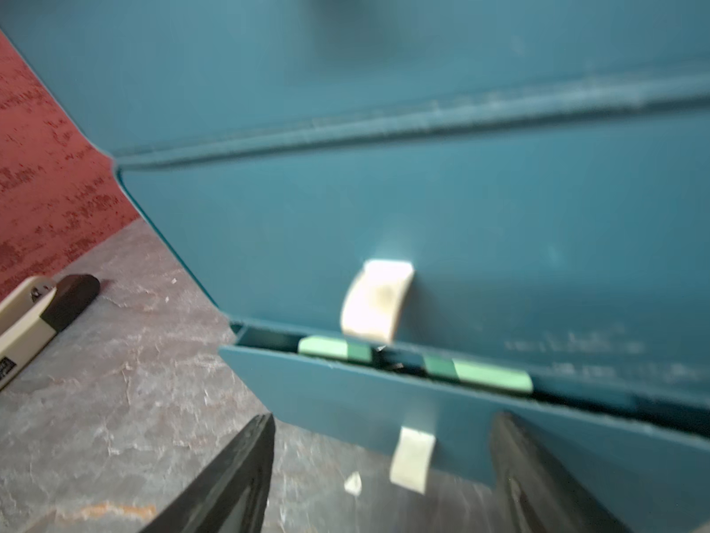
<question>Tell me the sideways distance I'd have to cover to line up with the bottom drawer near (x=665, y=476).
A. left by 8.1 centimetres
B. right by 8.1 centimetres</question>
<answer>B</answer>
